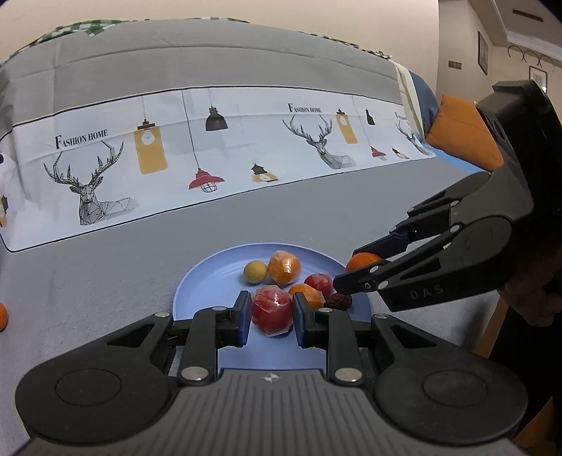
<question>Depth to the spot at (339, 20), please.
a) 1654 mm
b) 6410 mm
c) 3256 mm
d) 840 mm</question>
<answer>d</answer>
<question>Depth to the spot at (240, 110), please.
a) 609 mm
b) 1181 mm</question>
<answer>a</answer>
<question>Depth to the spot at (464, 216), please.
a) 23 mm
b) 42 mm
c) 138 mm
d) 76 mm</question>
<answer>c</answer>
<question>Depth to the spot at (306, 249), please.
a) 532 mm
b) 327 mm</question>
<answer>b</answer>
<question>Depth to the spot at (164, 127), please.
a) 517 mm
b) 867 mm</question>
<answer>a</answer>
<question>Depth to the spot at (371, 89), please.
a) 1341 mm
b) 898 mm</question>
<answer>b</answer>
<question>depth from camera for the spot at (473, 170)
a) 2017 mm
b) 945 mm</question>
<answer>b</answer>
